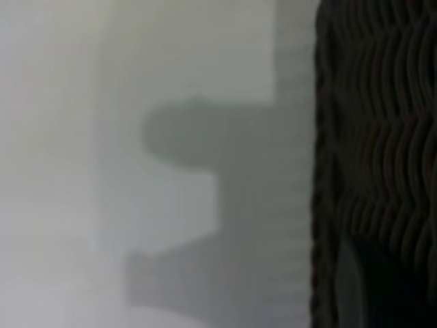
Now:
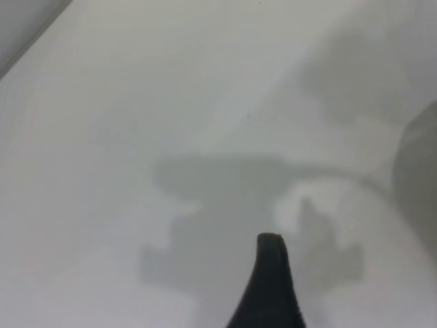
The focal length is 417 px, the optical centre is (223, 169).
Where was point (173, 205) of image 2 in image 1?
[57, 188]
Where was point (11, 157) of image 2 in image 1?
out of view
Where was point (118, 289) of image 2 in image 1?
out of view
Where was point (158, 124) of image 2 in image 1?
[84, 70]
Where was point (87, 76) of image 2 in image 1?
out of view
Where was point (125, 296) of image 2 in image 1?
out of view
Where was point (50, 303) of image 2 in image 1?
out of view
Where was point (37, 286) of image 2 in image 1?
out of view
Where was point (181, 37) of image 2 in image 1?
out of view
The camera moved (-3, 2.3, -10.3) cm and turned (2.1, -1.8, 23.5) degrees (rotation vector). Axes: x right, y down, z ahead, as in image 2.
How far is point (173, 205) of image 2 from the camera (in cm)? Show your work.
Match in image 1: (57, 188)
Lens distortion: small
Corrected for the turn = (57, 188) rotated by (-2.1, 1.8, -23.5) degrees = (95, 264)
Disparity in x = 95 − 173 = -78 px
Pixels from centre = 95 − 223 = -128 px
Depth = (focal length × move right − pixels from centre × move ahead) ÷ disparity = (417 × (-3) − (-128) × (-10.3)) ÷ (-78) = (-1251 − 1318.4) ÷ (-78) = -2569.4 ÷ (-78) = 32.9 cm
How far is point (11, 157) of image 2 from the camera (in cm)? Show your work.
Match in image 1: out of view, so can't triangulate
Estimated depth ≈ 34.5 cm
